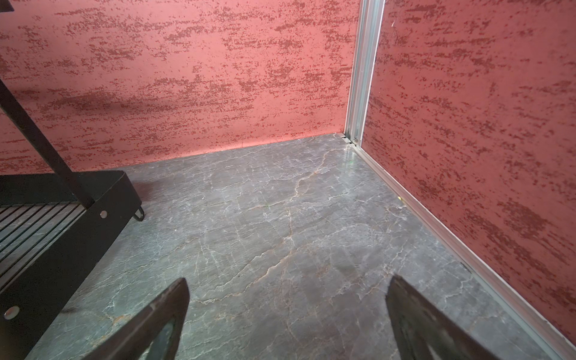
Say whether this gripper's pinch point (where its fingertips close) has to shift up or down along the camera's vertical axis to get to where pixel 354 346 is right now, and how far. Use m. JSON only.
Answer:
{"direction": "down", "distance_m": 0.083}

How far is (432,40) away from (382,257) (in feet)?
0.961

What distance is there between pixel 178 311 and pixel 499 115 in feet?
1.120

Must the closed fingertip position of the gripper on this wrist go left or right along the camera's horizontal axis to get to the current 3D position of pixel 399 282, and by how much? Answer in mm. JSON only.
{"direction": "right", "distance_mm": 50}

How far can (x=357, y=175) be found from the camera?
34.7 centimetres

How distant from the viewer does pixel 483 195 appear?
0.257 m

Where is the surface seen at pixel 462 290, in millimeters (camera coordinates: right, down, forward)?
(175, 106, 198)

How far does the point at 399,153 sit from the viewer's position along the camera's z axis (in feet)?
1.279

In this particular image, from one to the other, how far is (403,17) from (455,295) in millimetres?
380

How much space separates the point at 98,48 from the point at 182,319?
1.425 feet

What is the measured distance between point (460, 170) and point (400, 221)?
4.41 inches

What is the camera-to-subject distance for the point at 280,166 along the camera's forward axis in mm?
383

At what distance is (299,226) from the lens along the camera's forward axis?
27.0 centimetres

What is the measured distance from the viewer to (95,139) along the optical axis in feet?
1.319

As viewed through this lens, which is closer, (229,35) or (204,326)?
(204,326)

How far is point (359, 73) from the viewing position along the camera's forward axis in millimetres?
433

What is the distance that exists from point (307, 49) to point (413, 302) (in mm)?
430

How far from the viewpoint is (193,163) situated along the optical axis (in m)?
0.405

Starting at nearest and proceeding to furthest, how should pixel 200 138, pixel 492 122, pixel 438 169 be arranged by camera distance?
pixel 492 122 → pixel 438 169 → pixel 200 138

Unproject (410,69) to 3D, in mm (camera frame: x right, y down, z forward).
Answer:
(209, -164, 334)

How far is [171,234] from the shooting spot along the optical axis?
270mm

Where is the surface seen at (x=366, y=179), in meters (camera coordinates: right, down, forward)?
(0.137, 0.007, 0.338)

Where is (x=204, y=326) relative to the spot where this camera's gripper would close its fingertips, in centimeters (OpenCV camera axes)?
(-7.2, 7.8, 8.9)

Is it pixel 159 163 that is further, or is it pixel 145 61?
pixel 159 163

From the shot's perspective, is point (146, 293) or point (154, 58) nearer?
point (146, 293)

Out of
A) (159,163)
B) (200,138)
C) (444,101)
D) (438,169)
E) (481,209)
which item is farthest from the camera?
(200,138)

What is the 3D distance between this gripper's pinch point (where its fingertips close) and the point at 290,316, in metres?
0.118
